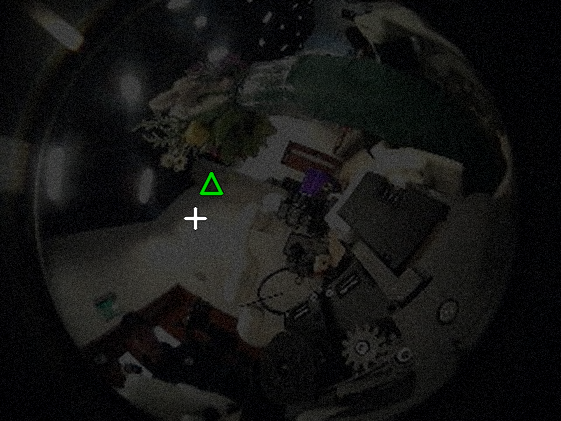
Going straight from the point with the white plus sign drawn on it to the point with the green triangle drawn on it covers 3 ft.
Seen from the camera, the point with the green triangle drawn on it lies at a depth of 9 ft.
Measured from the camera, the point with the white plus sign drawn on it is 8 ft away.
